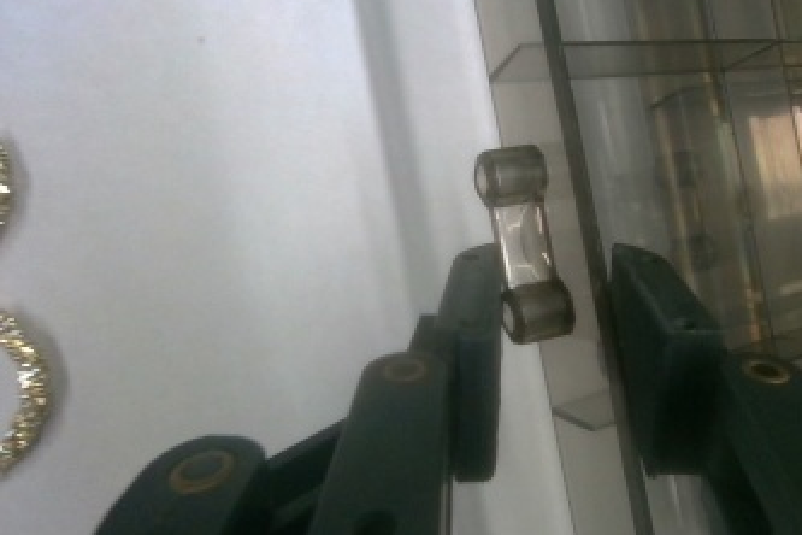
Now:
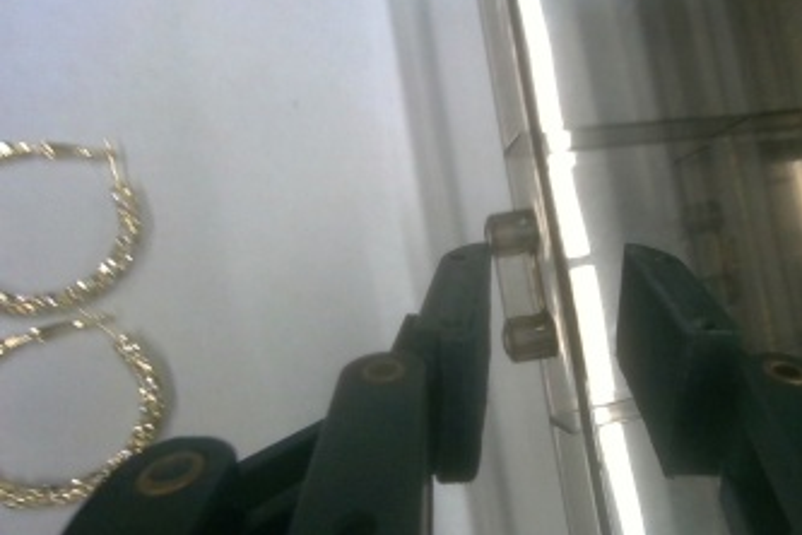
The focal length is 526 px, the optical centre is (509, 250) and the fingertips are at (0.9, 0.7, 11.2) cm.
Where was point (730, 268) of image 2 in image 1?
[708, 228]
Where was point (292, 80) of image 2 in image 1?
[198, 11]
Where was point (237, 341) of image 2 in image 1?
[139, 314]
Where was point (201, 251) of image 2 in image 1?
[91, 213]
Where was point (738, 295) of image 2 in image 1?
[716, 257]
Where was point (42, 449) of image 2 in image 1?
out of view
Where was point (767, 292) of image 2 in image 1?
[748, 254]
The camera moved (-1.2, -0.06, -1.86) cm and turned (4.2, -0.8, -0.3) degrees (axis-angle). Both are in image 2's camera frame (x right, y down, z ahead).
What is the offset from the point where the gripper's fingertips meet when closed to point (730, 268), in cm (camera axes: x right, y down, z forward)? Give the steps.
Same point in image 1: (708, 228)
Lens distortion: small
Corrected for the turn = (708, 228) rotated by (-4.2, 0.8, 0.3) degrees = (716, 268)
Shift in x = 716 − 730 = -14 px
Pixels from centre = 716 − 509 = 207 px
Depth = (focal length × move right − pixels from centre × move ahead) / shift = (526 × (-1.2) − 207 × (-1.86)) / (-14) = (-631.2 − (-385.02)) / (-14) = -246.18 / (-14) = 17.6 cm
Right of the camera = (x − centre x) × depth / focal length = (730 − 509) × 17.6 / 526 = 7.4 cm
Down from the camera = (y − centre y) × depth / focal length = (268 − 250) × 17.6 / 526 = 0.6 cm
Offset = (right, down, depth) − fingertips = (7.4, 0.6, 17.6) − (0.9, 0.7, 11.2) = (6.5, -0.1, 6.4) cm
Between the fingers? no
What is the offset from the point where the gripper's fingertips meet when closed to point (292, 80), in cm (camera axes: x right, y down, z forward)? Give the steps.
Same point in image 1: (198, 11)
Lens distortion: small
Corrected for the turn = (198, 11) rotated by (-4.2, 0.8, 0.3) degrees = (218, 56)
Shift in x = 218 − 292 = -74 px
Pixels from centre = 218 − 509 = -291 px
Depth = (focal length × move right − pixels from centre × move ahead) / shift = (526 × (-1.2) − (-291) × (-1.86)) / (-74) = (-631.2 − 541.26) / (-74) = -1172.46 / (-74) = 15.8 cm
Right of the camera = (x − centre x) × depth / focal length = (292 − 509) × 15.8 / 526 = -6.5 cm
Down from the camera = (y − centre y) × depth / focal length = (80 − 250) × 15.8 / 526 = -5.1 cm
Offset = (right, down, depth) − fingertips = (-6.5, -5.1, 15.8) − (0.9, 0.7, 11.2) = (-7.4, -5.8, 4.6) cm
Between the fingers? no
